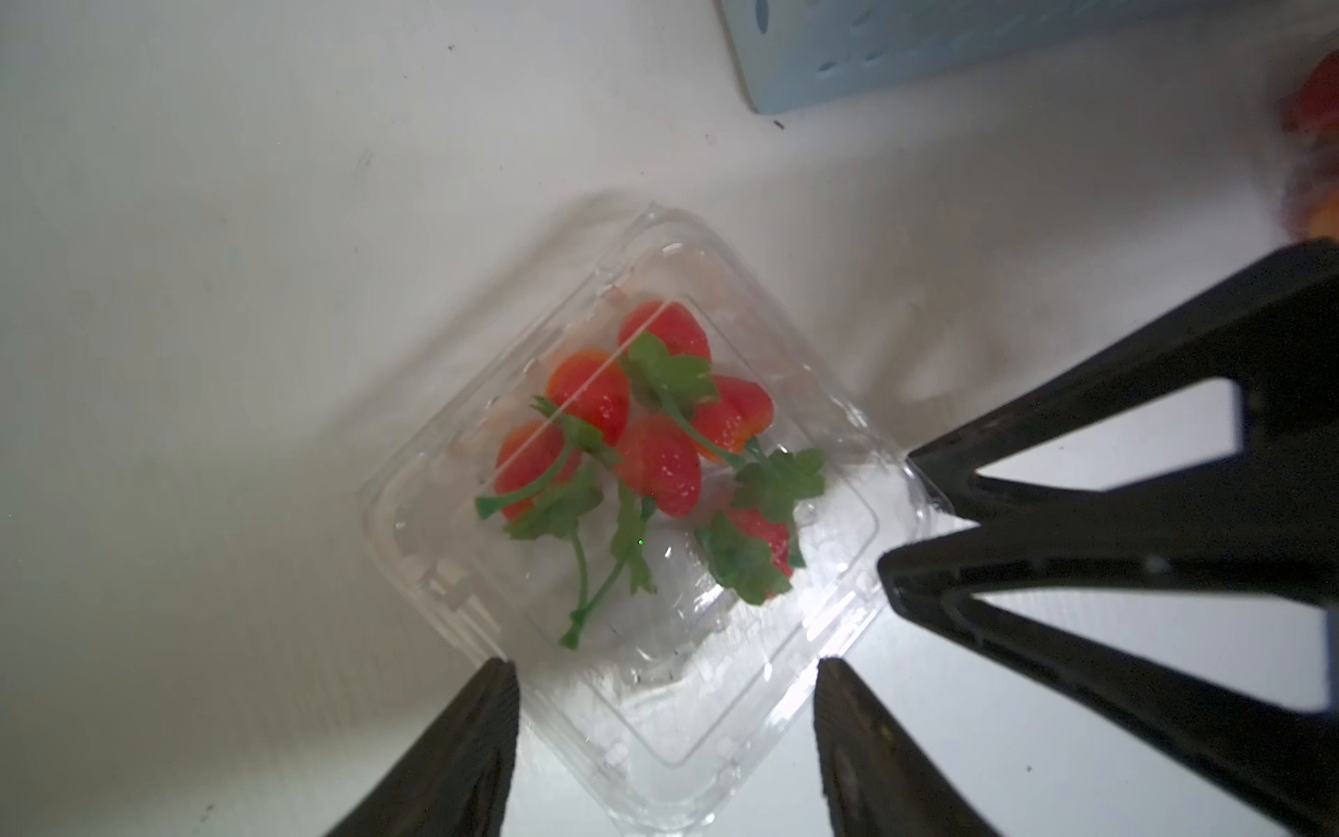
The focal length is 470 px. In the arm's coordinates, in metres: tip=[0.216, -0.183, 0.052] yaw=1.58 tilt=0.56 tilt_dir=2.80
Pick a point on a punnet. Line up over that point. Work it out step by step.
Punnet: pixel (833, 522)
Spot straight below the gripper: (641, 617)
Gap right in the picture: about 0.058 m
Gap up in the picture: about 0.022 m
Picture right, in the arm's axes = (cos(yaw), sin(yaw)) = (cos(1.58), sin(1.58)) = (-0.009, 1.000)
Picture up, in the arm's axes = (-sin(yaw), cos(yaw)) = (-1.000, -0.009)
Move = gap right * picture right + gap up * picture up = 0.058 * (-0.009, 1.000) + 0.022 * (-1.000, -0.009) = (-0.023, 0.058) m
Target = tip + move = (0.216, -0.183) + (-0.023, 0.058) = (0.193, -0.125) m
Distance to move = sqrt((-0.023)^2 + 0.058^2) = 0.062 m
Lined up before moving (within 0.02 m)? 0.062 >= 0.02, so no
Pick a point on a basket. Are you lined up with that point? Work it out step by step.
Basket: pixel (942, 43)
Spot straight below the gripper: (641, 617)
Gap right in the picture: about 0.089 m
Gap up in the picture: about 0.157 m
Picture right, in the arm's axes = (cos(yaw), sin(yaw)) = (cos(1.58), sin(1.58)) = (-0.009, 1.000)
Picture up, in the arm's axes = (-sin(yaw), cos(yaw)) = (-1.000, -0.009)
Move = gap right * picture right + gap up * picture up = 0.089 * (-0.009, 1.000) + 0.157 * (-1.000, -0.009) = (-0.158, 0.088) m
Target = tip + move = (0.216, -0.183) + (-0.158, 0.088) = (0.058, -0.095) m
Distance to move = sqrt((-0.158)^2 + 0.088^2) = 0.181 m
Lined up (within 0.02 m)? 0.181 >= 0.02, so no
